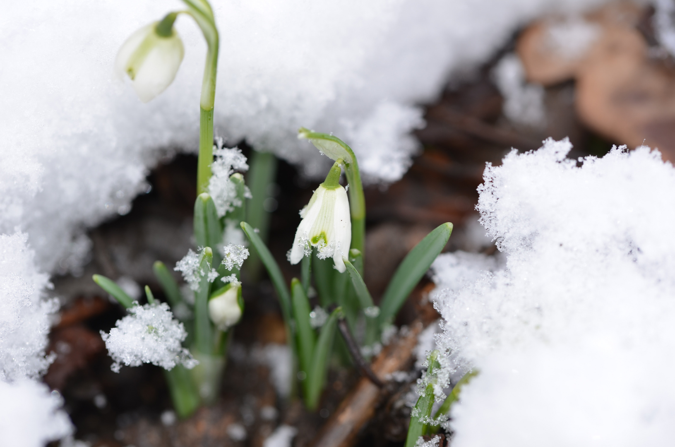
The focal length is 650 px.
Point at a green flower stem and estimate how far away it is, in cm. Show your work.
Position in the image: (352, 179)
Endpoints: (325, 134), (364, 251)
Apparent size = sqrt((364 - 325)**2 + (251 - 134)**2) = 123 px
Real size ~ 2.6 cm
Depth = focal length * real size / apparent size = 650 * 2.6 / 123 = 13.7 cm
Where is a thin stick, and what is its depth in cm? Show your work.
Position in the image: (357, 353)
Endpoints: (337, 320), (380, 388)
Apparent size = sqrt((380 - 337)**2 + (388 - 320)**2) = 80 px
Real size ~ 1.9 cm
Depth = focal length * real size / apparent size = 650 * 1.9 / 80 = 15.4 cm
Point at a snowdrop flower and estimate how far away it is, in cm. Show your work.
Position in the image: (325, 222)
Endpoints: (318, 256), (339, 159)
Apparent size = sqrt((339 - 318)**2 + (256 - 159)**2) = 99 px
Real size ~ 2.0 cm
Depth = focal length * real size / apparent size = 650 * 2.0 / 99 = 13.1 cm
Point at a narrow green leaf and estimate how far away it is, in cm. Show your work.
Position in the image: (257, 200)
Endpoints: (253, 280), (263, 152)
Apparent size = sqrt((263 - 253)**2 + (280 - 152)**2) = 128 px
Real size ~ 3.7 cm
Depth = focal length * real size / apparent size = 650 * 3.7 / 128 = 18.8 cm
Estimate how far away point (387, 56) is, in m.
0.185
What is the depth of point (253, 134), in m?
0.167
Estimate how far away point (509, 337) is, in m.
0.130
